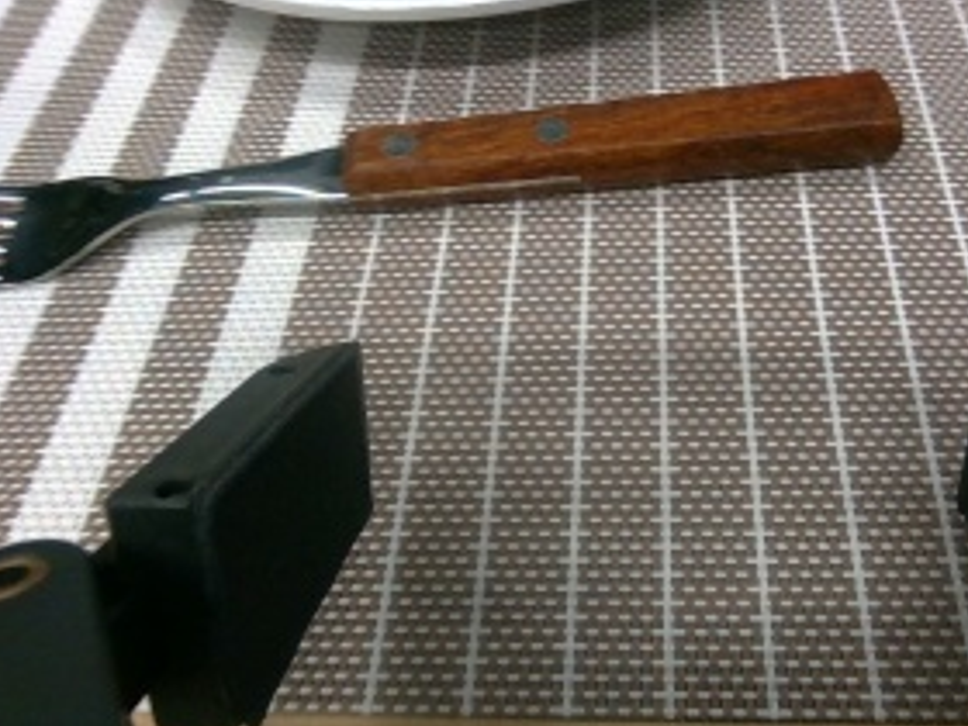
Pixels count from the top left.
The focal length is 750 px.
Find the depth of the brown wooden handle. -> 0.128 metres
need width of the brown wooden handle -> 0.015 metres
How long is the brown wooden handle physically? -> 0.096 metres
